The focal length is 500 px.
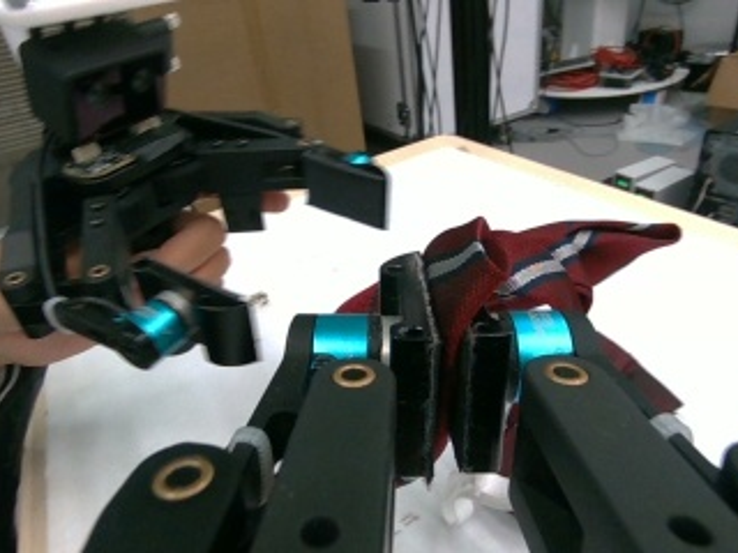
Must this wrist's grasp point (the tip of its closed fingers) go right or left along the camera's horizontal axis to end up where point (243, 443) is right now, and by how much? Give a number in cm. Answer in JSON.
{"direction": "left", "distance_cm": 2.6}

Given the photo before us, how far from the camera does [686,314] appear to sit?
343 mm

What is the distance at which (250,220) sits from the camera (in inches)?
9.09

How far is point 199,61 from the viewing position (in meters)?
1.706

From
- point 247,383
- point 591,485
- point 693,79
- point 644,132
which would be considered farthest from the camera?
point 693,79

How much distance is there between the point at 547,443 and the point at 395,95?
2.355m

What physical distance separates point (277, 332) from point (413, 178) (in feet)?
0.983

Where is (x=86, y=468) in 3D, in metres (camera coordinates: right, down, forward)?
(-0.171, 0.117, 0.304)

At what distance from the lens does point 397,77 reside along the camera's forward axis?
85.96 inches

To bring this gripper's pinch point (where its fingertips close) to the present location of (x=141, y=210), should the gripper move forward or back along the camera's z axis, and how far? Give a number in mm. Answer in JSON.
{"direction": "forward", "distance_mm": 77}

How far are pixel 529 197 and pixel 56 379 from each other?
1.504 ft

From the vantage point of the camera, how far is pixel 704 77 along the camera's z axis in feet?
8.593

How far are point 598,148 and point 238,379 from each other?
7.586 feet

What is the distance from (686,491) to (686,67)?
10.918ft

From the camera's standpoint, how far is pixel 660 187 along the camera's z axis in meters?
1.552

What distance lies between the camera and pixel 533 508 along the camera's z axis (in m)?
0.073

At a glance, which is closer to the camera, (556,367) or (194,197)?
(556,367)

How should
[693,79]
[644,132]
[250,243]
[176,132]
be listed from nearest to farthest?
[176,132] → [250,243] → [644,132] → [693,79]

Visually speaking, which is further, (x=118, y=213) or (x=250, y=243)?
(x=250, y=243)

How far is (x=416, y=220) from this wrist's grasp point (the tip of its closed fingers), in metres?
0.411

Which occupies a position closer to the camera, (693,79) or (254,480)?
(254,480)

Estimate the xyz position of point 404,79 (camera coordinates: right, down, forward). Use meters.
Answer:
(0.153, -0.844, 2.137)

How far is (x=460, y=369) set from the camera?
0.086m

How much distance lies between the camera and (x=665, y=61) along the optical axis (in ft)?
8.711

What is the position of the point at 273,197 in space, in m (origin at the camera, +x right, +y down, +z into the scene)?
(-0.043, -0.036, 0.226)

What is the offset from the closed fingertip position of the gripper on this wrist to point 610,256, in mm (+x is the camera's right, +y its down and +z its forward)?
(50, -11, 12)
